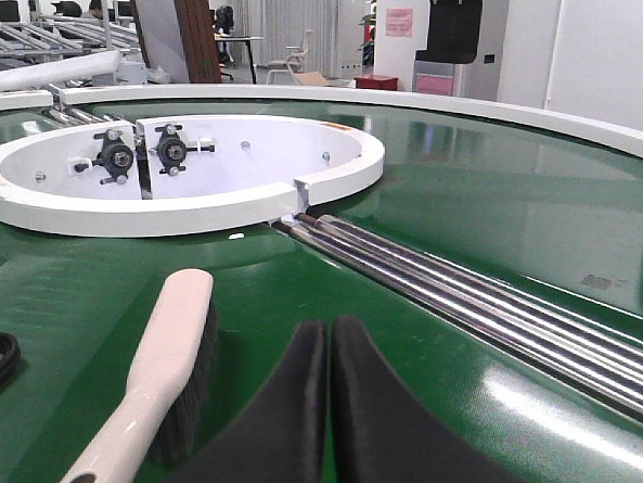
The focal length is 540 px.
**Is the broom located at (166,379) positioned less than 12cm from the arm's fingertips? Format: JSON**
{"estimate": false}

